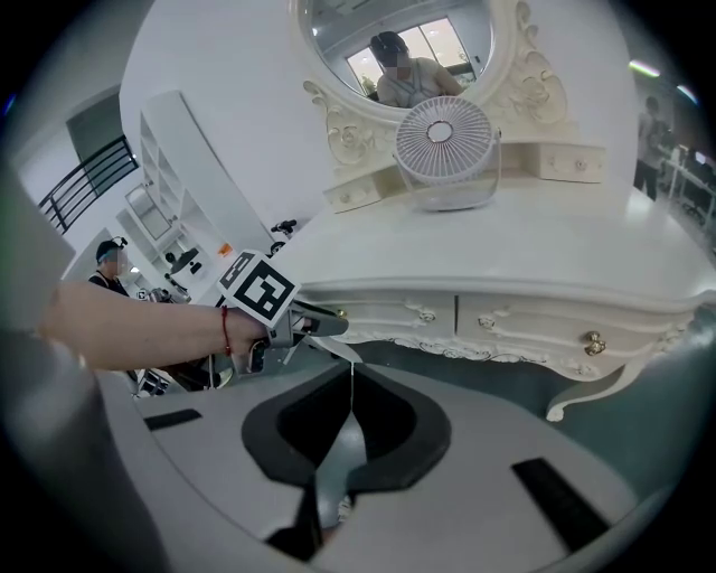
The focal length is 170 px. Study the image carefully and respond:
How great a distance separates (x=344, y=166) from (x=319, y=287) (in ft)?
1.456

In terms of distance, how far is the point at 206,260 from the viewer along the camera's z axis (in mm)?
1780

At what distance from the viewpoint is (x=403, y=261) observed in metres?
0.214

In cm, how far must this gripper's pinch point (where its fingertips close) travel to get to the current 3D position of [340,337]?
33.9

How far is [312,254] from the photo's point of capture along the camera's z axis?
0.363 m

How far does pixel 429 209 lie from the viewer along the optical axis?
27.3 cm

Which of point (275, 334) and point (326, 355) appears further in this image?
point (326, 355)

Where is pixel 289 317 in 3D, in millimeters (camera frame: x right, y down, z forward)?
(-85, 42, 201)

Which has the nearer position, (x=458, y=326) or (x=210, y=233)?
(x=458, y=326)

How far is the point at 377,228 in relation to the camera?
1.033ft

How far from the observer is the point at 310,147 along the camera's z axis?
1.601ft

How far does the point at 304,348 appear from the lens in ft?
3.947

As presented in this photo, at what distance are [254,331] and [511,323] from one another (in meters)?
0.329

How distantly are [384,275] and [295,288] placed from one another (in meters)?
0.111

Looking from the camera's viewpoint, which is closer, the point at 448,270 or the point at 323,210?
the point at 448,270

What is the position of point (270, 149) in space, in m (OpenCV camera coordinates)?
(-0.360, -0.558, 0.547)

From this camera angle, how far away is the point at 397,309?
0.263 metres

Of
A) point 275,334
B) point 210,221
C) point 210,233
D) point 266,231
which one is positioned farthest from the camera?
point 210,233

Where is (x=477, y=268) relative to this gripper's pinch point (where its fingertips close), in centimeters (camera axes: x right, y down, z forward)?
(13.3, -7.0, 4.9)

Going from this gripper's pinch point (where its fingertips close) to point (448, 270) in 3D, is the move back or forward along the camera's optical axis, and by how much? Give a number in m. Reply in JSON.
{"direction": "forward", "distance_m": 0.066}

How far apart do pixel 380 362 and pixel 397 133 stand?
975 mm

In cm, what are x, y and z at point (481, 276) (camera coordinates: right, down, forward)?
(12.5, -0.7, 14.7)

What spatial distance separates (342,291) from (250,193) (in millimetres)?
951

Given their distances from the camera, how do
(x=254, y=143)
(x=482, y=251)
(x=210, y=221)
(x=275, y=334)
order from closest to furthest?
1. (x=482, y=251)
2. (x=275, y=334)
3. (x=254, y=143)
4. (x=210, y=221)

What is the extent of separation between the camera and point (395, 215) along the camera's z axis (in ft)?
1.073

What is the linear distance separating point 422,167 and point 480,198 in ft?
0.341

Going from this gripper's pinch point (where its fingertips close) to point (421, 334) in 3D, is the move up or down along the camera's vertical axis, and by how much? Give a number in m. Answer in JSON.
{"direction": "down", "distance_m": 0.041}
